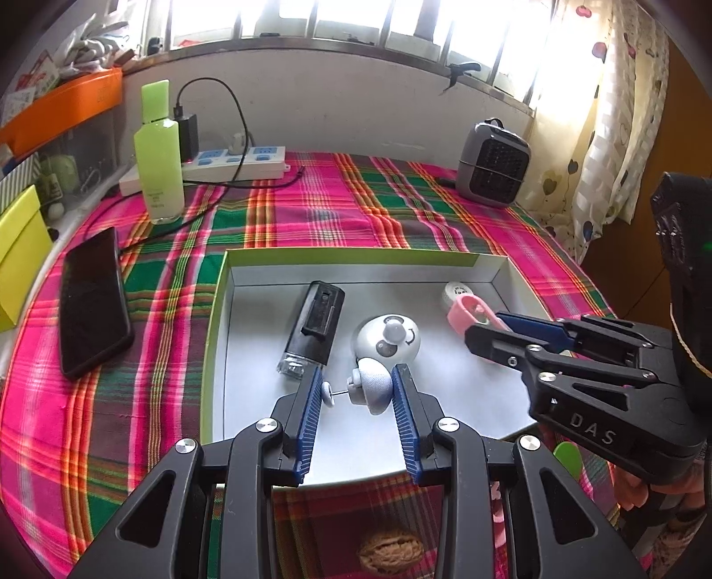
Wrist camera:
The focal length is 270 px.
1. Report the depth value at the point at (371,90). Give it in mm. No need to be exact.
417 mm
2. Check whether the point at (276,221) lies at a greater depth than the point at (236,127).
no
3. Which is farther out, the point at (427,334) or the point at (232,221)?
the point at (232,221)
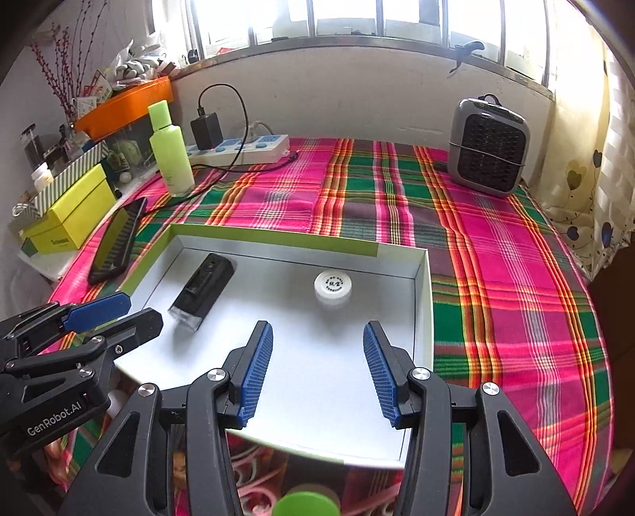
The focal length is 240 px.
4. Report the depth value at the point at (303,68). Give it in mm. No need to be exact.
392 mm
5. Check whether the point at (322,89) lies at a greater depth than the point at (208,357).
yes
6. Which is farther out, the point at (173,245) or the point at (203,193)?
the point at (203,193)
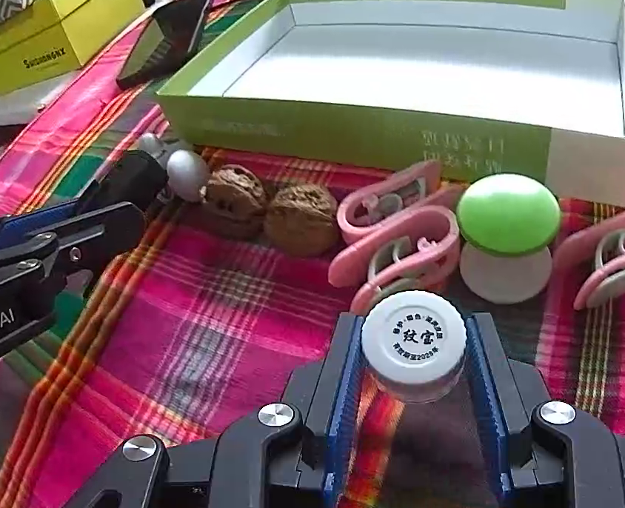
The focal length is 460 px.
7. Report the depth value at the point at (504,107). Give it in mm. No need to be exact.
203 mm
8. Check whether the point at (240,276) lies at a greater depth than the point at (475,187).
yes
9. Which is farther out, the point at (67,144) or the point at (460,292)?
the point at (67,144)
